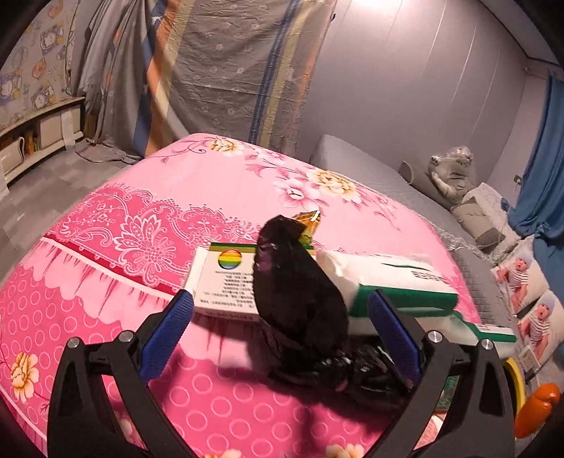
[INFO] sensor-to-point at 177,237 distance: 0.215 m
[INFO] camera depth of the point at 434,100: 1.325 m
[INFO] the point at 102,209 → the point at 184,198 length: 0.116 m
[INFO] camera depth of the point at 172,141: 1.289 m
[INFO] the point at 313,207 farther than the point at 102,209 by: 0.161 m
